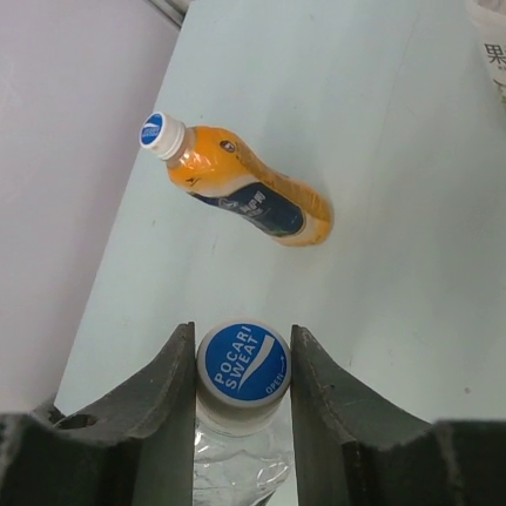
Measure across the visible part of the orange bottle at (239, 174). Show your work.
Real span ≈ 5.2 cm
Edges: (217, 207), (253, 154)
Span in the image = √((253 - 217)² + (207 - 154)²) = 64 px
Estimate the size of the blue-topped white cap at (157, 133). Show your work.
Real span ≈ 3.3 cm
Edges: (142, 125), (181, 145)
Span in the image = √((181 - 142)² + (145 - 125)²) = 44 px
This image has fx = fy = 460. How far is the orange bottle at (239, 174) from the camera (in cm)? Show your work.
Depth = focal length · real span / span in the image = 460 · 5.2 / 64 = 37.4 cm
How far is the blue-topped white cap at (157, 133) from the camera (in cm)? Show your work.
Depth = focal length · real span / span in the image = 460 · 3.3 / 44 = 34.5 cm
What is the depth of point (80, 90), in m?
0.72
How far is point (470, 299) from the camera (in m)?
0.38
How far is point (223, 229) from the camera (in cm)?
58.4
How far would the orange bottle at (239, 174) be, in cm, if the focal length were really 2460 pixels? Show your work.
Depth = focal length · real span / span in the image = 2460 · 5.2 / 64 = 199.9 cm
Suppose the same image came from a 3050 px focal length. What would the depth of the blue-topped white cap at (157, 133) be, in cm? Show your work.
Depth = focal length · real span / span in the image = 3050 · 3.3 / 44 = 228.8 cm
